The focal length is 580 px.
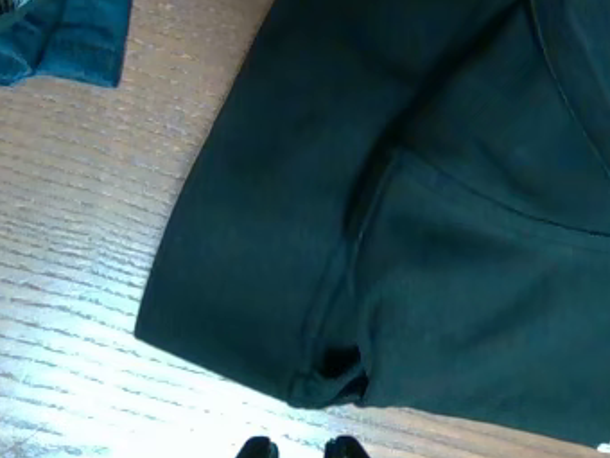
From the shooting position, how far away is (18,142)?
199mm

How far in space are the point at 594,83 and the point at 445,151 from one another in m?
0.058

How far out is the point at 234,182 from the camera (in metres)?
0.208

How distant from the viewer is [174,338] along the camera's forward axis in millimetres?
211

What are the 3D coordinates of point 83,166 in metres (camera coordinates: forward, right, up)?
(0.203, -0.077, 0.022)

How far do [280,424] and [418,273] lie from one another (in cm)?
8.3

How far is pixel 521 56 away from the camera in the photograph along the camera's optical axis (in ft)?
0.676

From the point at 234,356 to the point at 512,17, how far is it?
15.5 centimetres

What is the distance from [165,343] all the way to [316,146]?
0.090 m

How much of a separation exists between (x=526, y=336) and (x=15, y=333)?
0.184m

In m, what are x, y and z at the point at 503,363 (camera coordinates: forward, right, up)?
(0.208, 0.072, -0.049)

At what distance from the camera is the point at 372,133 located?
8.23 inches

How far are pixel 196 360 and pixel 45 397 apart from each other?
58 mm

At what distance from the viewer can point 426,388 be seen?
0.666 feet

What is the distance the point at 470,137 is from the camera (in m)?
0.203

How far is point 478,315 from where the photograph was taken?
199mm

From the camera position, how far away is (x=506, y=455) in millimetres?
237

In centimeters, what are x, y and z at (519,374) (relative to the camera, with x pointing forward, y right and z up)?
(21.3, 8.0, -5.4)
